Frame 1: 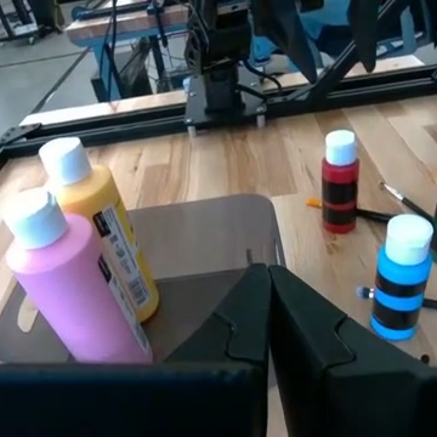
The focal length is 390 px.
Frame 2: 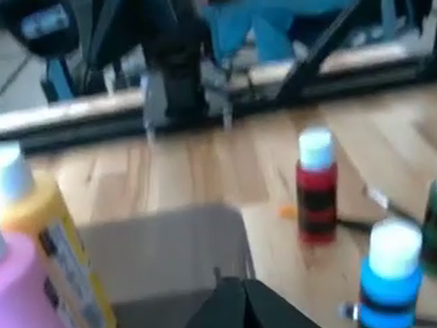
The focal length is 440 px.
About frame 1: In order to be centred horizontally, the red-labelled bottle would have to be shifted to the left.
